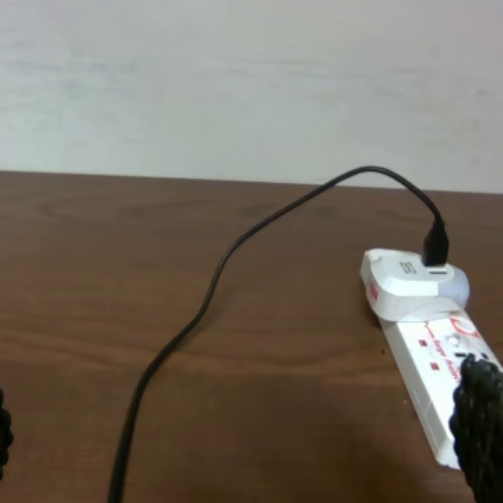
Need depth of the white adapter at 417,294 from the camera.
32.1 cm or so.
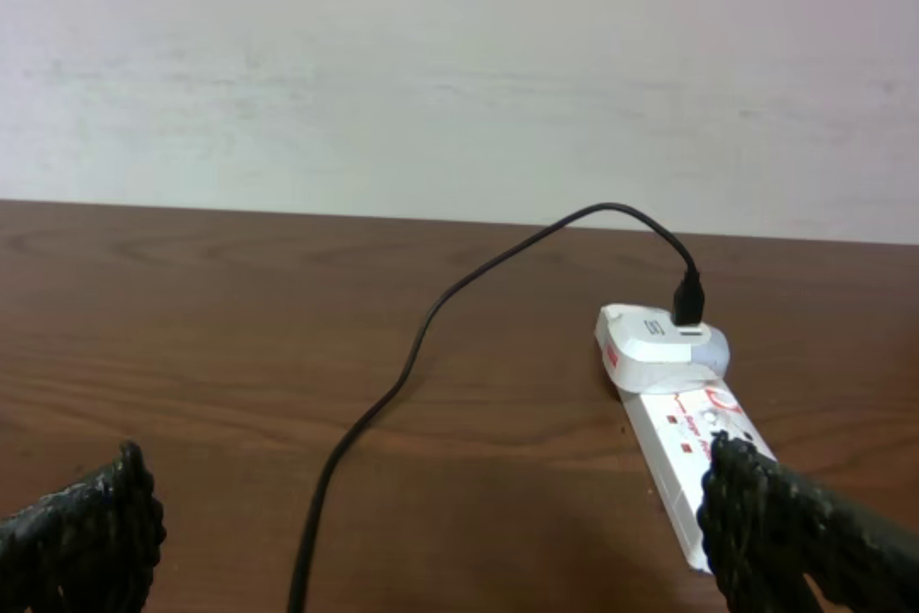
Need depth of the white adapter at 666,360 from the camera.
31.9 cm or so.
